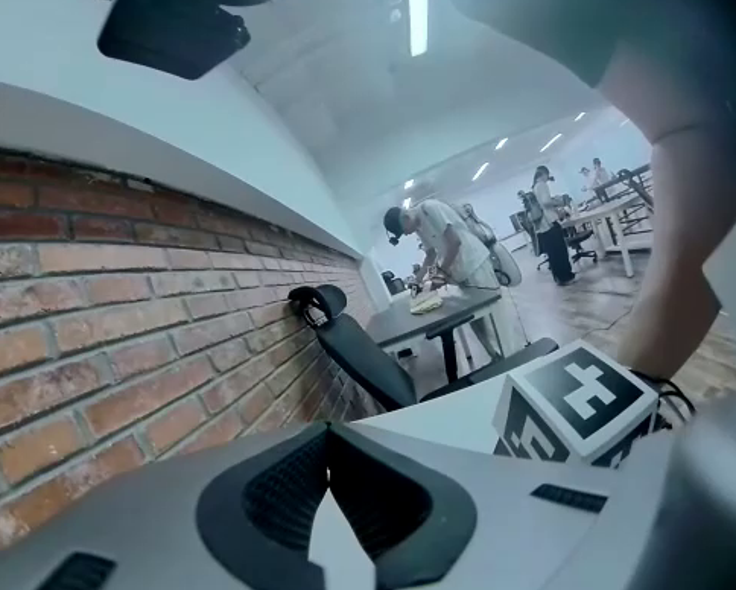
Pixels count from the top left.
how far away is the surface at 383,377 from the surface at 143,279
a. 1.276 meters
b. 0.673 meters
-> b
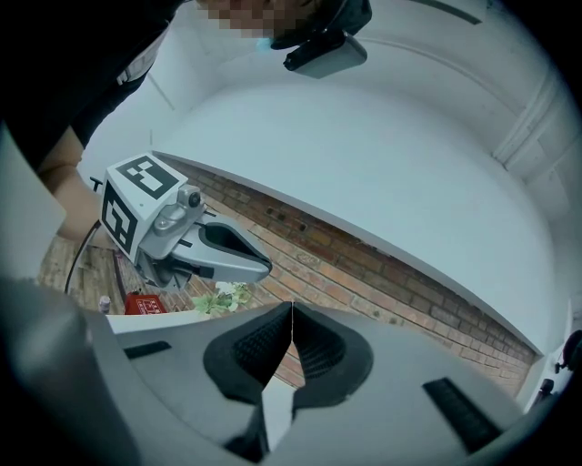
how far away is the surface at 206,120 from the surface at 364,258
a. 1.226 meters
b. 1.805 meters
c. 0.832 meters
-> b
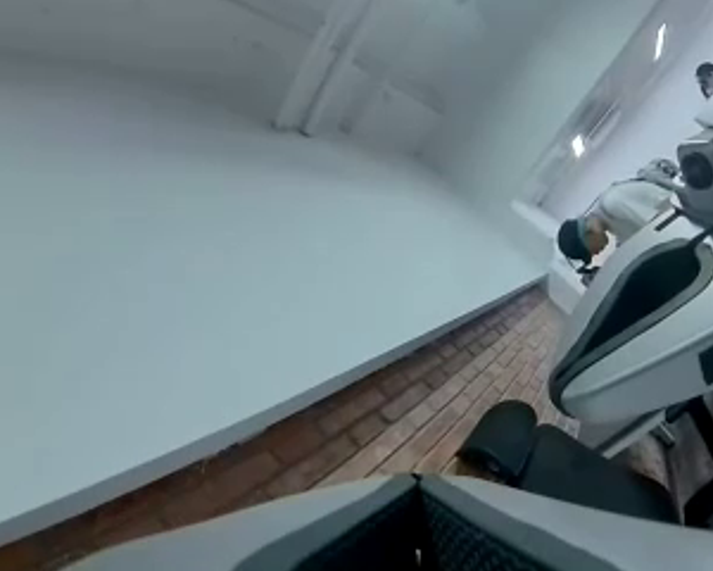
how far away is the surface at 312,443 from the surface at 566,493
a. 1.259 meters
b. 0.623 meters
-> b
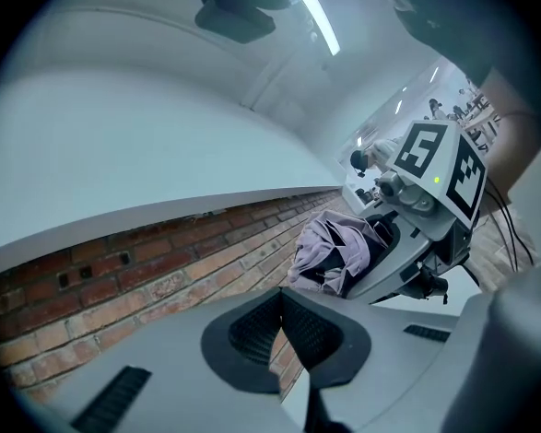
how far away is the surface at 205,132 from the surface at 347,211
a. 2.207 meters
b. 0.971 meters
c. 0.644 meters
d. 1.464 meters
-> a
